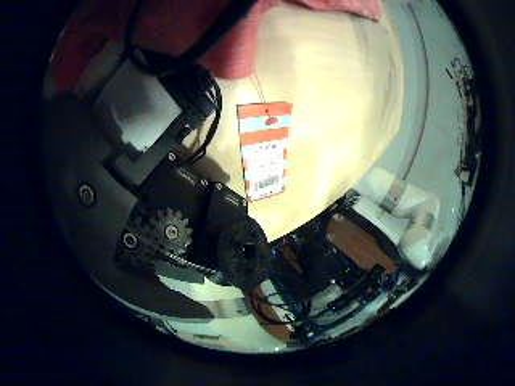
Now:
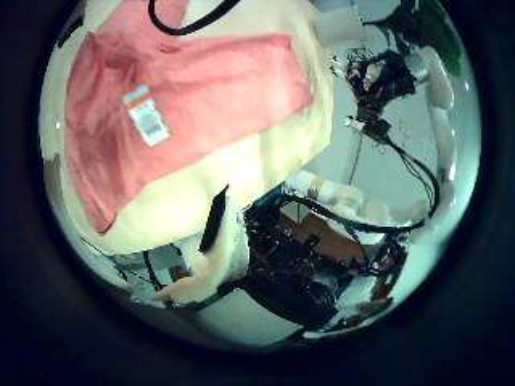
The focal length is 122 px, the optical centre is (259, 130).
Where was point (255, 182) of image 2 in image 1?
[321, 194]
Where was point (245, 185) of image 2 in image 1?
[305, 202]
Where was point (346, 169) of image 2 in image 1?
[402, 165]
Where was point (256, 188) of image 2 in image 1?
[320, 203]
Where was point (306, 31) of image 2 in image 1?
out of view
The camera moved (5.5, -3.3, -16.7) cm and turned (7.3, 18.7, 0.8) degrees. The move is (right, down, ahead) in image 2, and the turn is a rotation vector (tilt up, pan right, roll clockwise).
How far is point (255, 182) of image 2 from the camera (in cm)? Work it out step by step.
In image 1: (321, 194)
Lens distortion: too large to triangulate
Depth by eye ~ 33.5 cm
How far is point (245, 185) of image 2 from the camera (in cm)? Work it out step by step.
In image 1: (305, 202)
Lens distortion: too large to triangulate
Depth by eye ~ 31.3 cm
